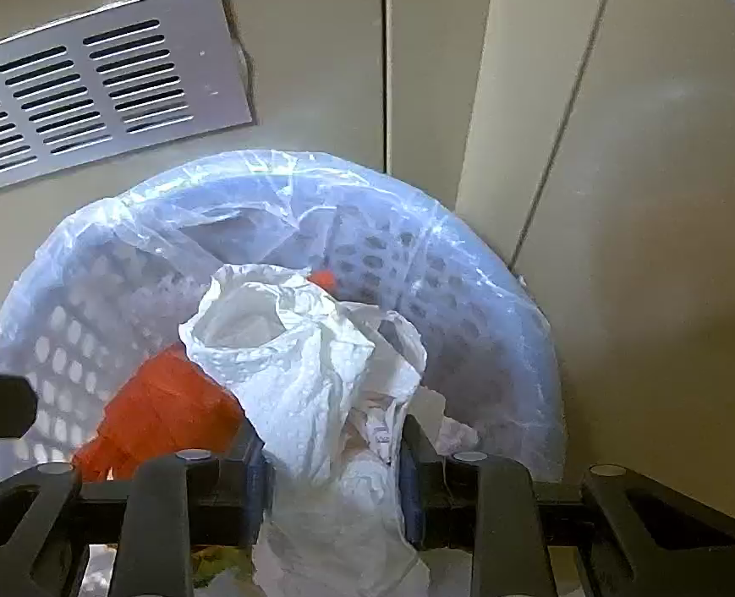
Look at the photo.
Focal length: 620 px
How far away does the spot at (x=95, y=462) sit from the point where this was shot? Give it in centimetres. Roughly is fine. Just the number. 23
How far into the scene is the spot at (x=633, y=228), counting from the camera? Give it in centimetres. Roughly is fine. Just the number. 17
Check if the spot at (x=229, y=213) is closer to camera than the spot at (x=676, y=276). No.
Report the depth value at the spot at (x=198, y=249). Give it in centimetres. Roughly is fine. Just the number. 29
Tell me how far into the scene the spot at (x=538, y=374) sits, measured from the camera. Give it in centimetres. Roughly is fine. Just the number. 24
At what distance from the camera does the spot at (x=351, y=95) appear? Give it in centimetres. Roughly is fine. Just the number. 26
